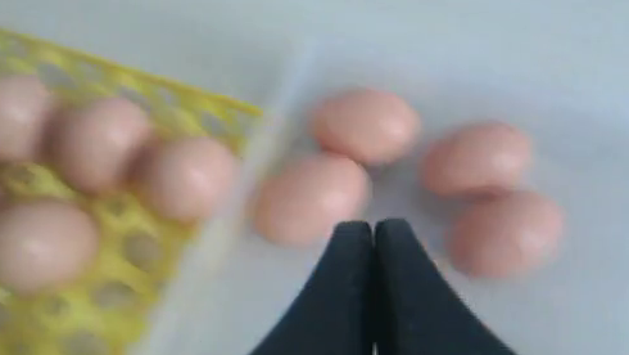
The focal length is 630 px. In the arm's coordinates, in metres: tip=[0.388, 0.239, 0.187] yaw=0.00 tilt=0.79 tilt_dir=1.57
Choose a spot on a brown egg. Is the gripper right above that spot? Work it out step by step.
Brown egg: pixel (507, 234)
Going straight down, the gripper lands at: (353, 340)
Error right in the picture: about 0.071 m
Error up in the picture: about 0.045 m
Picture right, in the arm's axes = (cos(yaw), sin(yaw)) = (cos(0.00), sin(0.00)) = (1.000, 0.000)
Picture up, in the arm's axes = (-sin(yaw), cos(yaw)) = (0.000, 1.000)
Move = error right * picture right + error up * picture up = 0.071 * (1.000, 0.000) + 0.045 * (0.000, 1.000) = (0.071, 0.045) m
Goal = tip + move = (0.388, 0.239) + (0.071, 0.045) = (0.459, 0.284) m
Distance to move = sqrt(0.071^2 + 0.045^2) = 0.084 m
Lined up (within 0.02 m)? 0.084 >= 0.02, so no
